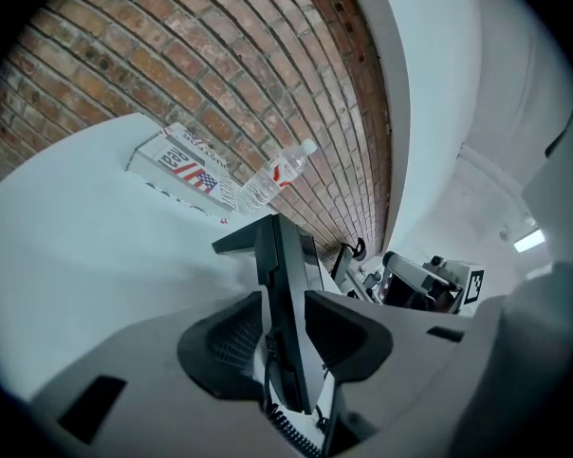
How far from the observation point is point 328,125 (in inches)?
16.99

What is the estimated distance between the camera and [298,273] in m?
0.131

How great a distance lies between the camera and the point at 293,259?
13.0 centimetres

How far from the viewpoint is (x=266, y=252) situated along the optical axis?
12.5 centimetres

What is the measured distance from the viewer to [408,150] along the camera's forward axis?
0.502 metres

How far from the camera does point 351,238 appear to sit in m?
1.272

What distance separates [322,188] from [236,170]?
39.6 centimetres

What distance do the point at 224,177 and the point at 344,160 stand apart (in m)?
0.539

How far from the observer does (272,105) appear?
322mm

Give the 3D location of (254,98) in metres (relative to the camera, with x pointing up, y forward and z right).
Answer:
(0.344, 0.290, -0.083)

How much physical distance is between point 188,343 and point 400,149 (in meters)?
0.902

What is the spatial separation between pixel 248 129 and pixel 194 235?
0.344 metres

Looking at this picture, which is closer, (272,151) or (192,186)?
(192,186)

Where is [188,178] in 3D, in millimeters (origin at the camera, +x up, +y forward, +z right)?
(66, 162, -130)

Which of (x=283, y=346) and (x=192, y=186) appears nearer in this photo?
(x=283, y=346)

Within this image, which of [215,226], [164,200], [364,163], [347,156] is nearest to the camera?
[164,200]

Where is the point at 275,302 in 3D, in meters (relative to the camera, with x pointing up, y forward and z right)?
(-0.061, 0.113, -0.009)

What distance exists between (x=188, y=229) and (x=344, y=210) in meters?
0.879

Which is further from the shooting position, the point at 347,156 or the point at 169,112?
the point at 347,156

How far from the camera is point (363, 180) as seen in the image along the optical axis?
29.34 inches

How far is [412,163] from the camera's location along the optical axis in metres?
0.581

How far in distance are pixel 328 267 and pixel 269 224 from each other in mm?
1642

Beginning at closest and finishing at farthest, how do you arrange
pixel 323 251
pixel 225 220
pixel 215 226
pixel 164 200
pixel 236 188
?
pixel 164 200, pixel 215 226, pixel 225 220, pixel 236 188, pixel 323 251
